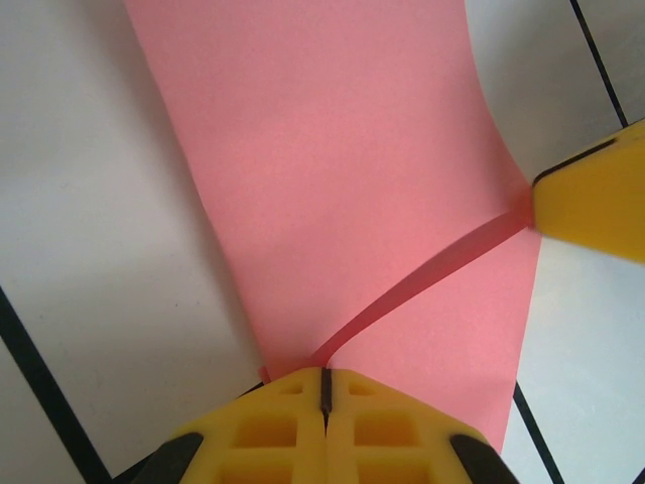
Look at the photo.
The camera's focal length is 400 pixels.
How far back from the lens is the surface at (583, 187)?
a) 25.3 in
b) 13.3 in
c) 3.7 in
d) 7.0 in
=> c
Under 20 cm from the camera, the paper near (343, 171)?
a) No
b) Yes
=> b
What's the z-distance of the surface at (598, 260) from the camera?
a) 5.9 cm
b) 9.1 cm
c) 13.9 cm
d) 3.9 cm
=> c
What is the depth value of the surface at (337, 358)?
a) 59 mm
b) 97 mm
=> b
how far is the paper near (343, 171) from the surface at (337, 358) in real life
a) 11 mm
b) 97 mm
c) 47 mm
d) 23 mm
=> c
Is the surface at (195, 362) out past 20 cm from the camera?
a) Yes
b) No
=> b
